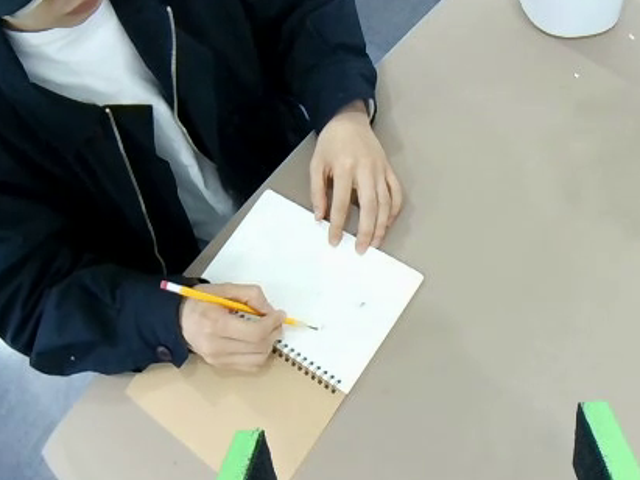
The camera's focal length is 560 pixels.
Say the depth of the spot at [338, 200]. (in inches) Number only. 22.8
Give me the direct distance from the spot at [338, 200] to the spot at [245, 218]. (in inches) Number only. 4.7
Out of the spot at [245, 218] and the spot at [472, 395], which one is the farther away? spot at [245, 218]
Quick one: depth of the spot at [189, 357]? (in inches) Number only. 23.1
